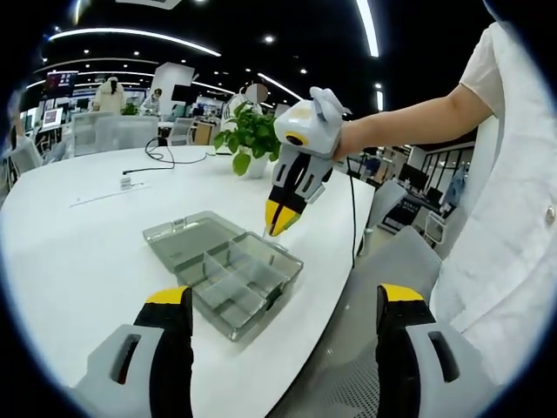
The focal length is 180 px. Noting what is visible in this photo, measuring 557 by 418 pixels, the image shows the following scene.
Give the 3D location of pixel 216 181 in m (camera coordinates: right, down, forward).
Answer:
(-0.242, -0.097, 0.635)

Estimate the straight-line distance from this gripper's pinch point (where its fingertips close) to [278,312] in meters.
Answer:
0.15

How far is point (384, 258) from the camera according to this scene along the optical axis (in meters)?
0.30

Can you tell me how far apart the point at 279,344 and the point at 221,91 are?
611.7 cm

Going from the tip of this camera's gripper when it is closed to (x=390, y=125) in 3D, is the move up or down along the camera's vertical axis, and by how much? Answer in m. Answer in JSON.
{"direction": "up", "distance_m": 0.187}

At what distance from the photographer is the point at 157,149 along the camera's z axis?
86.3cm

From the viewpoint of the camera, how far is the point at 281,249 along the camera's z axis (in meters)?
0.31

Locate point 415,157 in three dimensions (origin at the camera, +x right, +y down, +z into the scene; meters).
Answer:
(4.156, -1.593, 4.482)

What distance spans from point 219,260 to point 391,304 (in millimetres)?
259

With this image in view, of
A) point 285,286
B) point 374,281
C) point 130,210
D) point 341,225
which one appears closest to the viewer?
point 285,286

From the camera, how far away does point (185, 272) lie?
217 millimetres

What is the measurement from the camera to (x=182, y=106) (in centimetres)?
296.3

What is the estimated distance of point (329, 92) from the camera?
0.571 feet

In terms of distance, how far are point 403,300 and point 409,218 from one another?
3.11m

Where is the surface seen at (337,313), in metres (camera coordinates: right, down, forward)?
(0.094, 0.181, 0.269)

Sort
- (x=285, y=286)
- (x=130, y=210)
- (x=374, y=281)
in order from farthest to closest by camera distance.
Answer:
1. (x=130, y=210)
2. (x=374, y=281)
3. (x=285, y=286)

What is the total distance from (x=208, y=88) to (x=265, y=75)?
177.8cm

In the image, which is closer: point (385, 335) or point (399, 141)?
point (385, 335)

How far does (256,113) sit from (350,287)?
2.326ft

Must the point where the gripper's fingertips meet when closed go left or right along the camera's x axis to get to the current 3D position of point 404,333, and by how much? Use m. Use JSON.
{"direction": "right", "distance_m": 0.050}

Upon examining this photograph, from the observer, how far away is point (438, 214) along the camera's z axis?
6.447 feet

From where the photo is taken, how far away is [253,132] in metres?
0.67

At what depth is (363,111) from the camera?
4.68 m

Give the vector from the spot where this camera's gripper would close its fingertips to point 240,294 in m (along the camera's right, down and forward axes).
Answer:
(-0.060, 0.058, 0.108)

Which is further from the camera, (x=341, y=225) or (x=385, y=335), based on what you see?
(x=341, y=225)

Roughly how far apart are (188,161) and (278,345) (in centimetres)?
84.2
